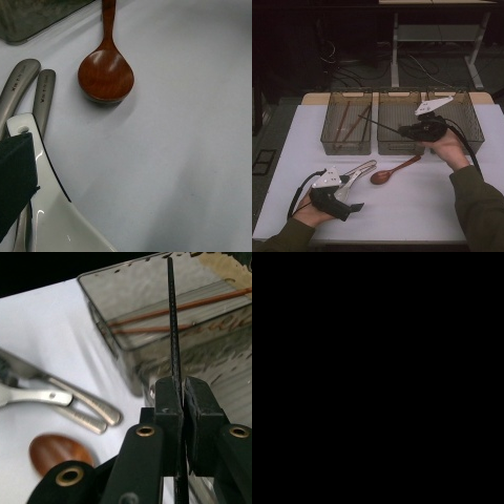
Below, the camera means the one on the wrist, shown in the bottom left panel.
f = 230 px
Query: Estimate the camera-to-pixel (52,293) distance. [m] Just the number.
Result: 0.426
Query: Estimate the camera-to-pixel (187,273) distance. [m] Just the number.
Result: 0.345
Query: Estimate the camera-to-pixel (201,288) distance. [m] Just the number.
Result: 0.372
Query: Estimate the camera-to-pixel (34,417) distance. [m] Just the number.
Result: 0.265
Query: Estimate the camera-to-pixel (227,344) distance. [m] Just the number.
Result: 0.206
